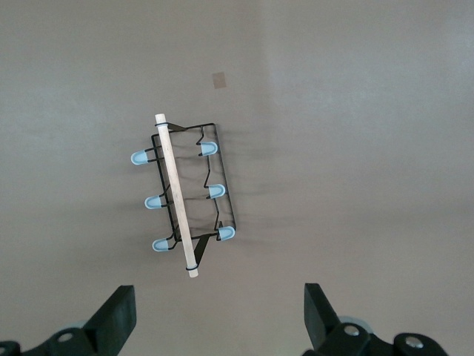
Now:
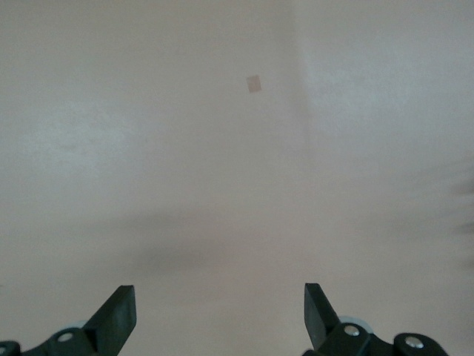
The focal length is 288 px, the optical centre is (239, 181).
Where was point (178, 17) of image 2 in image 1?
[148, 10]
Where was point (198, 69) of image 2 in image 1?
[166, 62]
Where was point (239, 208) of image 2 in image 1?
[201, 198]
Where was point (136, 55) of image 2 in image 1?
[106, 45]
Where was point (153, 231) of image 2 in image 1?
[118, 216]
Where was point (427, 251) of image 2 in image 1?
[372, 244]
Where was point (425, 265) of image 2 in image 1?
[370, 257]
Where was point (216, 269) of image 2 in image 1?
[177, 255]
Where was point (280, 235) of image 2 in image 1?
[238, 225]
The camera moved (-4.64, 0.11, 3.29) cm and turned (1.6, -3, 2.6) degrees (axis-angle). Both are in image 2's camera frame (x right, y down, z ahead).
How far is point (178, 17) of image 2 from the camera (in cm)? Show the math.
Same point in image 1: (148, 10)
Lens distortion: small
Without the rotation = (148, 10) rotated by (-1.6, 3, -2.6) degrees = (158, 27)
Disparity in x = 158 - 178 = -20 px
Pixels from centre = 158 - 239 = -81 px
Depth = (focal length * move right - pixels from centre * move ahead) / disparity = (288 * (-4.64) - (-81) * 3.29) / (-20) = (-1336.32 - (-266.49)) / (-20) = -1069.83 / (-20) = 53.5 cm
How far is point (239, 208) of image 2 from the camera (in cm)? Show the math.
Same point in image 1: (201, 198)
Lens distortion: small
Without the rotation = (201, 198) rotated by (-1.6, 3, -2.6) degrees = (217, 207)
Disparity in x = 217 - 239 = -22 px
Pixels from centre = 217 - 239 = -22 px
Depth = (focal length * move right - pixels from centre * move ahead) / disparity = (288 * (-4.64) - (-22) * 3.29) / (-22) = (-1336.32 - (-72.38)) / (-22) = -1263.94 / (-22) = 57.5 cm
